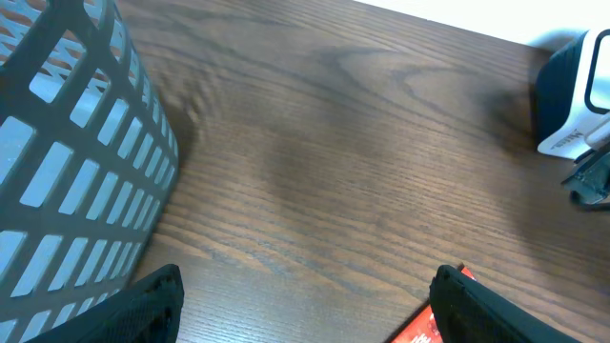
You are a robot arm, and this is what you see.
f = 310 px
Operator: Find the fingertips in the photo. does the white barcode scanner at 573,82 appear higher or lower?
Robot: higher
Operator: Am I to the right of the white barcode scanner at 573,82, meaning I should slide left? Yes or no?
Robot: no
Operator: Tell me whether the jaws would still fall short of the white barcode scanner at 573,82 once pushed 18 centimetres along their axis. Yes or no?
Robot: yes
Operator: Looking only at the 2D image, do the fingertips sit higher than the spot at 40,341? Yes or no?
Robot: yes
